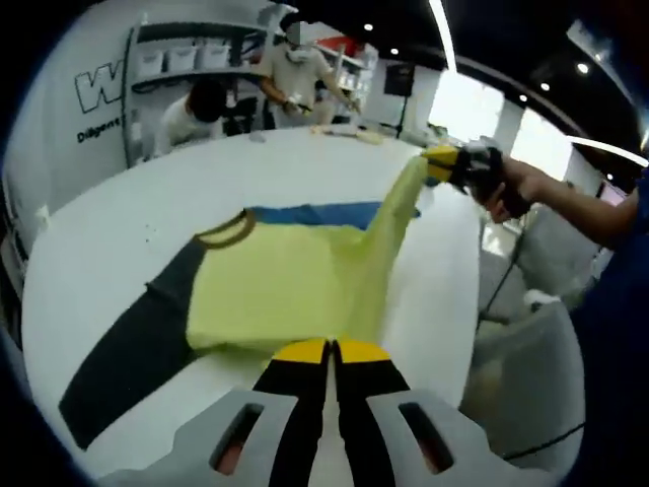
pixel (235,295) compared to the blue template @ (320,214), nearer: Pixel (235,295).
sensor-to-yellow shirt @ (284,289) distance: 15.4 centimetres.
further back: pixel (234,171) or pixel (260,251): Pixel (234,171).
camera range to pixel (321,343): 10.6 centimetres.
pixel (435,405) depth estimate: 4.9 centimetres.
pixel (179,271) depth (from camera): 16.1 centimetres.
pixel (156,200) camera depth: 26.9 centimetres.
